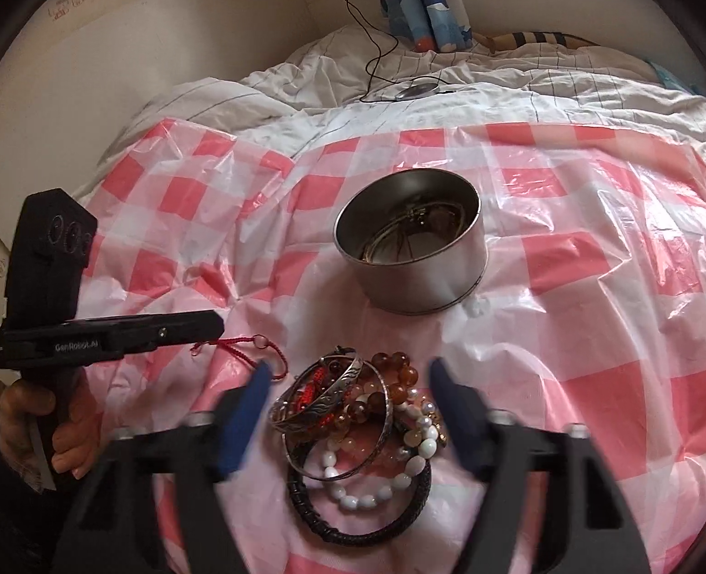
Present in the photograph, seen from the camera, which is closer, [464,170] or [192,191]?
[464,170]

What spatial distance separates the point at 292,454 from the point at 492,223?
0.694ft

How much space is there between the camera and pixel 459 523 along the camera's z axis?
0.276 ft

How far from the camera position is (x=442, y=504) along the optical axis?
0.310 ft

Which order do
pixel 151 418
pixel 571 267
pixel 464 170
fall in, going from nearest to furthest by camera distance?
pixel 571 267 < pixel 151 418 < pixel 464 170

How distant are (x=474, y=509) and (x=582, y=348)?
0.312ft

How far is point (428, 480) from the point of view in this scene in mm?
100

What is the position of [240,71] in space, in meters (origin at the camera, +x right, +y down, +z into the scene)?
(-0.358, -0.694, 0.651)

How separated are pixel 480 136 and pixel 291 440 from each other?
358 mm

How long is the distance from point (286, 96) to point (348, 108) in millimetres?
151

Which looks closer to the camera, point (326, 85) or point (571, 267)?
point (571, 267)

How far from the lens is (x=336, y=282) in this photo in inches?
8.56

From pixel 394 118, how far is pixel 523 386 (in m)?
0.436

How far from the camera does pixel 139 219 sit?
272 mm

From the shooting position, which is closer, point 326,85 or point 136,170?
point 136,170

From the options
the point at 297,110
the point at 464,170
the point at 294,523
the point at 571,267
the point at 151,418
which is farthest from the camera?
the point at 297,110

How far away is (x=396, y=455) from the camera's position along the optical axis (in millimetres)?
116

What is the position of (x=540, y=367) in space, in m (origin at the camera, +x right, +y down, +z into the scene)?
(0.096, 0.040, 0.116)

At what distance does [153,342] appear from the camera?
5.11 inches

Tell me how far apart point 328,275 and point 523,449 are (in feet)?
0.605

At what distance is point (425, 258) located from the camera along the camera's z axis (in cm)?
14.1

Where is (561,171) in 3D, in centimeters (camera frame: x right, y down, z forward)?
(20.4, -11.4, 20.1)

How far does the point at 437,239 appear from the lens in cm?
20.3
